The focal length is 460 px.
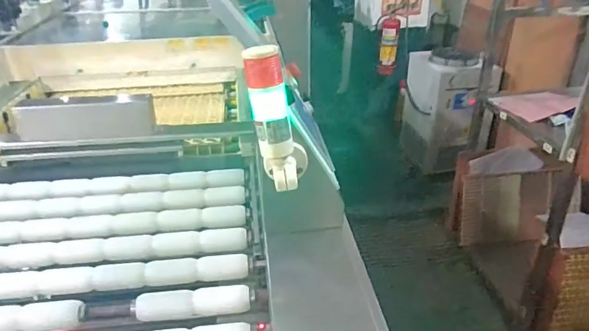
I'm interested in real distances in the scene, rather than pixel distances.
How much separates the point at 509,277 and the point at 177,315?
1.59 m

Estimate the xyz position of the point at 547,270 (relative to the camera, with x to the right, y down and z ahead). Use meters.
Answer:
(0.858, 0.354, 1.551)

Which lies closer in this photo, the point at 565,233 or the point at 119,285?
the point at 119,285

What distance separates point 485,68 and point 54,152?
5.048 feet

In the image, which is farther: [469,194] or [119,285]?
[469,194]

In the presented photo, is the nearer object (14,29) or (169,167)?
(169,167)

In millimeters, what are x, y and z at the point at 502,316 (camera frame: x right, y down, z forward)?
(862, 623, 1894)

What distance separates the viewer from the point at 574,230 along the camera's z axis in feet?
4.83

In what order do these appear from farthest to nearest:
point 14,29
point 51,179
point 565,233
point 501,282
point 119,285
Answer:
point 501,282 → point 14,29 → point 565,233 → point 51,179 → point 119,285

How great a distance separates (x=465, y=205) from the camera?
1982 mm

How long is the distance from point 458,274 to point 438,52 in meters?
1.19

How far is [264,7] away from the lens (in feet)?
5.70

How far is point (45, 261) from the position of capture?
2.829 feet

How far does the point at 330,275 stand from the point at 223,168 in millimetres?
496

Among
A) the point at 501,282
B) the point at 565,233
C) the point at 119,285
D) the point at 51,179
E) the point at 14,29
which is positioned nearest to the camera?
the point at 119,285

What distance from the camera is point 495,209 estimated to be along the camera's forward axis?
1.89m

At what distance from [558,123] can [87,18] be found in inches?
83.01

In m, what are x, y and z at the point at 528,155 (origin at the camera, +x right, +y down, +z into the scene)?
(1.057, -0.046, 2.072)

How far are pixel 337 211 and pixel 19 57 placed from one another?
4.138 ft

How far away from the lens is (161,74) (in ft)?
5.21

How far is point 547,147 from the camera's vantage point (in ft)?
4.90

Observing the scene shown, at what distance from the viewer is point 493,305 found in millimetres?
1936

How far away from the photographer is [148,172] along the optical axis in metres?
1.10
